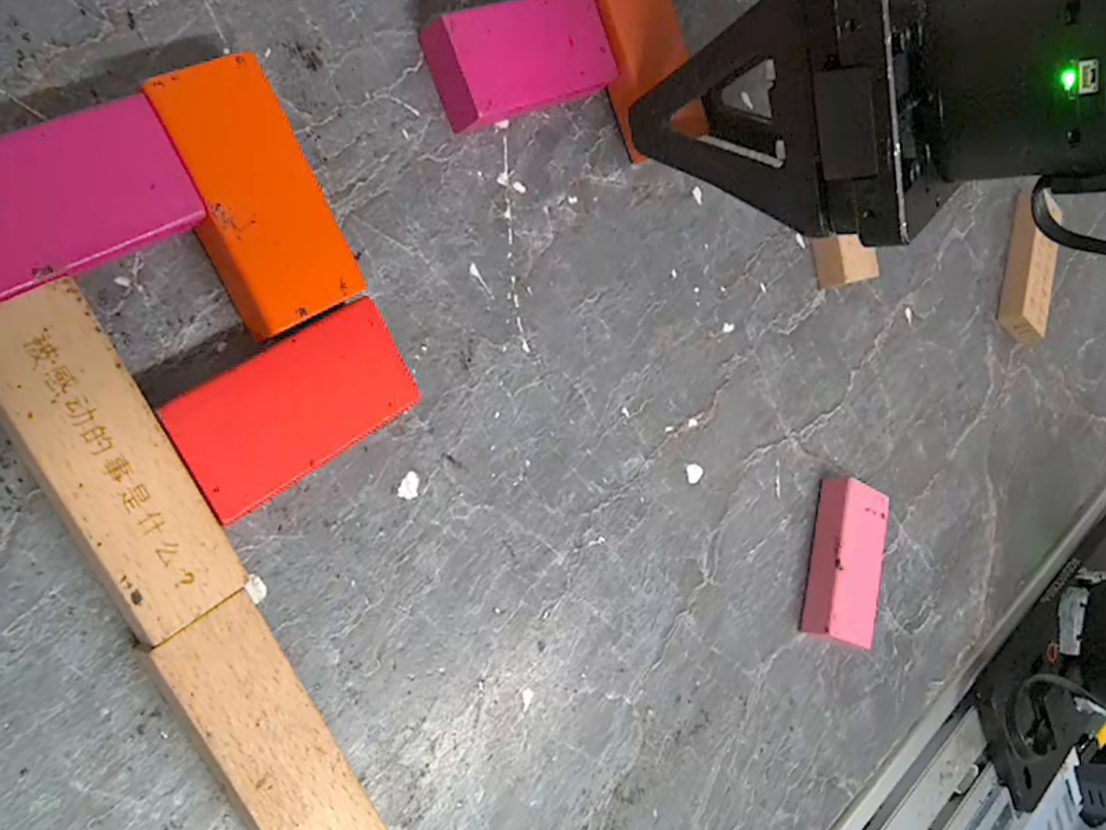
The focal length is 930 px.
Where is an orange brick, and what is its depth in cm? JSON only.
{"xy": [278, 251], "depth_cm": 22.4}
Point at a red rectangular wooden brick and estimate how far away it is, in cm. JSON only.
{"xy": [268, 418], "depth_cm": 22.0}
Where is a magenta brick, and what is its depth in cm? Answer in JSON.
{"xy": [2, 216], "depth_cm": 18.8}
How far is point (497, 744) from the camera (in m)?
0.271
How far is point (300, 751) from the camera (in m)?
0.221
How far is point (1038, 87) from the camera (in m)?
0.235
